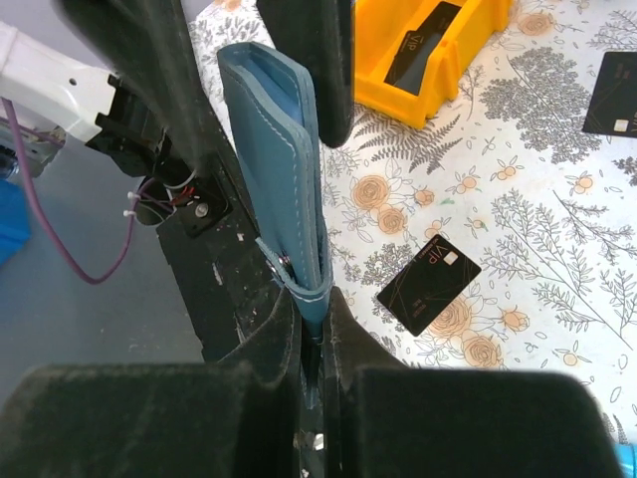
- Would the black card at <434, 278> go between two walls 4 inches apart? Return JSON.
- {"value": true}
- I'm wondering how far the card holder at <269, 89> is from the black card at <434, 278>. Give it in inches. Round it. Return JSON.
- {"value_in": 12}
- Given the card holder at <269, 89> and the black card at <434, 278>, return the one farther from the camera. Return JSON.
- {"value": "black card"}
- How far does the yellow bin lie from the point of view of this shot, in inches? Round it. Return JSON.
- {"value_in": 17}
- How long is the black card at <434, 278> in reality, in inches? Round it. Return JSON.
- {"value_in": 3}
